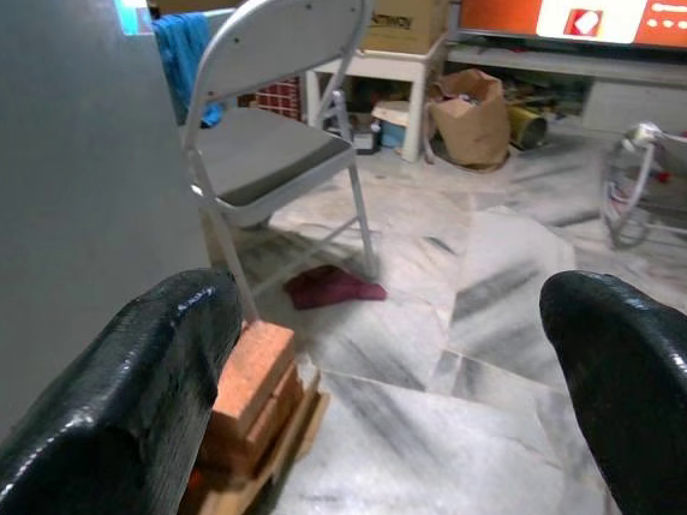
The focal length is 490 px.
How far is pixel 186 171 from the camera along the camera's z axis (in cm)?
67.8

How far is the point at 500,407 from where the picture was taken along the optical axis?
98.0 cm

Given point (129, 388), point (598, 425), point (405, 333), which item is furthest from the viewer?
point (405, 333)

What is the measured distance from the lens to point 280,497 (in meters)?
0.845

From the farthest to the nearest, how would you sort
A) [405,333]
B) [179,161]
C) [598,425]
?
[405,333], [179,161], [598,425]

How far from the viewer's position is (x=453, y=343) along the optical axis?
1113 millimetres

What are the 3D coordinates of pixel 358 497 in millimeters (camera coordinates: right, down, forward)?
(26, 418, 844)

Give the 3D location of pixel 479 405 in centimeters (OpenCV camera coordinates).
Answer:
(27.8, 30.1, 98.6)

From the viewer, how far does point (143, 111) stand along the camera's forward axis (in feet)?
1.892

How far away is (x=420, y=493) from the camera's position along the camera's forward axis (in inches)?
33.41

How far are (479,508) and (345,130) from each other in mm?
816

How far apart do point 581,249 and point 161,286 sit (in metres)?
1.491

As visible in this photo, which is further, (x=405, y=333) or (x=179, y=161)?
(x=405, y=333)

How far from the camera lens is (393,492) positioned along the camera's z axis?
2.791 feet

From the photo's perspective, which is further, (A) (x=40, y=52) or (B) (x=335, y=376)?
(B) (x=335, y=376)

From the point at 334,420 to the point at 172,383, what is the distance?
942mm

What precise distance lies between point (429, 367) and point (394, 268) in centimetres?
34.5

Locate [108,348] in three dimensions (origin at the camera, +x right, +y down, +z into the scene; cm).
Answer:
(-3.2, 1.2, 6.6)

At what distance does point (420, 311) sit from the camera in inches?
47.16

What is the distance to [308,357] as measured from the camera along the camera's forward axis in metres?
1.088

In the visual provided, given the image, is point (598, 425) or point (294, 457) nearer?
point (598, 425)

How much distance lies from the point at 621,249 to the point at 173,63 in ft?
4.182

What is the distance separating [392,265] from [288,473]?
63.2 cm
